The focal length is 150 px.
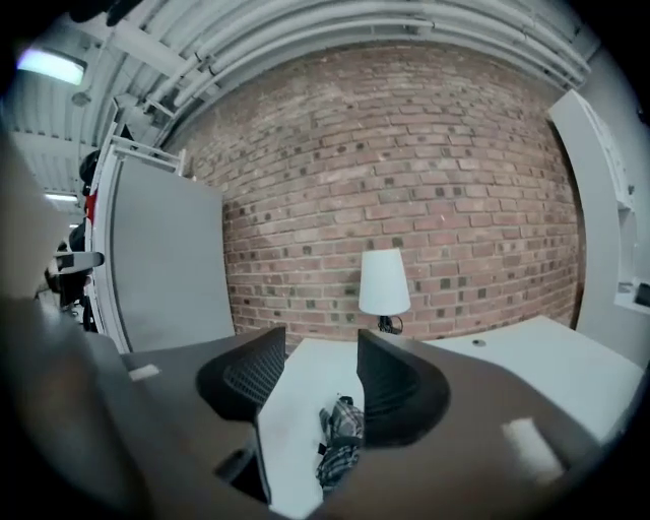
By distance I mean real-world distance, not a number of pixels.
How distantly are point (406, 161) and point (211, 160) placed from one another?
1134 millimetres

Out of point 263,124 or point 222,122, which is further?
point 222,122

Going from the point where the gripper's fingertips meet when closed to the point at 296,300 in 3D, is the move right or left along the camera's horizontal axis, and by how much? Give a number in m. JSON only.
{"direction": "left", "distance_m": 0.112}

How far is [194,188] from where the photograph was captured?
52.8cm

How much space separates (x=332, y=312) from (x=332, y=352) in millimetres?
161

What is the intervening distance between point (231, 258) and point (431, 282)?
3.082 feet

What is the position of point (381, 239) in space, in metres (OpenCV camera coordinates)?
(0.218, -0.053, 0.560)

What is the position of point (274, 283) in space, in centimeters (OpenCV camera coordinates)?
(-22.3, 14.0, 68.8)

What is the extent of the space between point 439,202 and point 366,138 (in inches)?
15.49

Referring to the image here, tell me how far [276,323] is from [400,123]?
106.9 centimetres

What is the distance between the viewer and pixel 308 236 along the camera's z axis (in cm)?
63.6

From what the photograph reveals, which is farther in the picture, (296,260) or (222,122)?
(222,122)

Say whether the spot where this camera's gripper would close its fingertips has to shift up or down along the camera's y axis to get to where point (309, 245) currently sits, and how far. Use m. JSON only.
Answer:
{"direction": "up", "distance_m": 0.087}

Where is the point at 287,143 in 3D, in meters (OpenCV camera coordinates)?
(-0.169, -0.528, 0.647)

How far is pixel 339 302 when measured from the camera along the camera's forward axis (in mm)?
609

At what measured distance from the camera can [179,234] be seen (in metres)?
0.47

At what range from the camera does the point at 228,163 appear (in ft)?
2.49

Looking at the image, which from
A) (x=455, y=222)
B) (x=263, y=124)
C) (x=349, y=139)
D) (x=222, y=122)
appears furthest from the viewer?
(x=222, y=122)

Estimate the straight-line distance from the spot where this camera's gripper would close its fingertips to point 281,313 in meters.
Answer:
0.65

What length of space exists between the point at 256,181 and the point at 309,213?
345 millimetres

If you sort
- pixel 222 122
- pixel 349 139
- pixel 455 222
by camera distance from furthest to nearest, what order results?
pixel 222 122 > pixel 349 139 > pixel 455 222

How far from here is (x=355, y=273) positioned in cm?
58.9

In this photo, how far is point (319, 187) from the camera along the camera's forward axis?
0.61 m

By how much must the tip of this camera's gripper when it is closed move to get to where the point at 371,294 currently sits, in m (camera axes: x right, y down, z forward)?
(0.140, 0.060, 0.307)

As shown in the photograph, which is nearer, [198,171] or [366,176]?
[366,176]

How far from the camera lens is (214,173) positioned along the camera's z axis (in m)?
0.79

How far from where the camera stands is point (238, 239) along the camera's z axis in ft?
2.44
